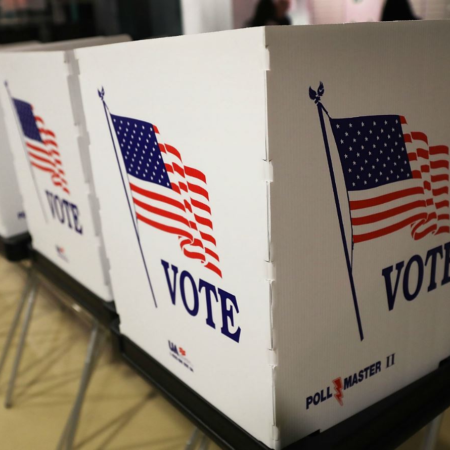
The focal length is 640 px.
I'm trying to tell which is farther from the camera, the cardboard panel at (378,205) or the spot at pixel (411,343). the spot at pixel (411,343)
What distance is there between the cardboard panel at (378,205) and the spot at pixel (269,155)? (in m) around 0.194m
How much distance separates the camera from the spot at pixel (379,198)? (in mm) around 789mm
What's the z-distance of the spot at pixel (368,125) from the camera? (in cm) around 75.1cm
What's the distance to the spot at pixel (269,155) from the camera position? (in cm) around 67.2cm
